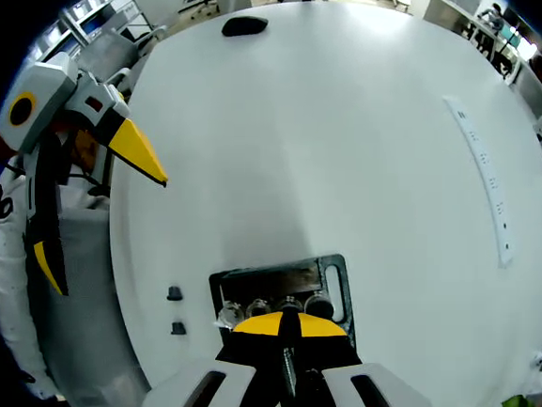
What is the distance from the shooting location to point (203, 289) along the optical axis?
0.192m

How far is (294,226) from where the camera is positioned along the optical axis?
7.69 inches

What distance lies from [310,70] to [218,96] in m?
0.139

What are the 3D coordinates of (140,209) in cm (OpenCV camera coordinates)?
(-17.7, 0.4, 22.8)

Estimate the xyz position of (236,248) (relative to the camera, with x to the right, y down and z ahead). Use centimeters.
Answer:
(-3.6, 4.6, 19.8)

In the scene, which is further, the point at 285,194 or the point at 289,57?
the point at 289,57

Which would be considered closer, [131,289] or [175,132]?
[131,289]

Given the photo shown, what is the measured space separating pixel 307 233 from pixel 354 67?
269 mm

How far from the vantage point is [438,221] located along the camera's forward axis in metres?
0.172

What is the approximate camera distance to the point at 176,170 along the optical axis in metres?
0.232

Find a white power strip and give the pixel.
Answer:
(487, 182)

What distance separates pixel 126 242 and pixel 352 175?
302 millimetres

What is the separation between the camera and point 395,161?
197mm

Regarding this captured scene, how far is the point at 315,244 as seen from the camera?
0.188 meters

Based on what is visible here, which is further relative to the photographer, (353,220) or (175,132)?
(175,132)

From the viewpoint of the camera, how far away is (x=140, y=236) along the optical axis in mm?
219

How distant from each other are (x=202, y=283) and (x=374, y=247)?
18.5 centimetres

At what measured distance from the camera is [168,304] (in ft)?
0.634
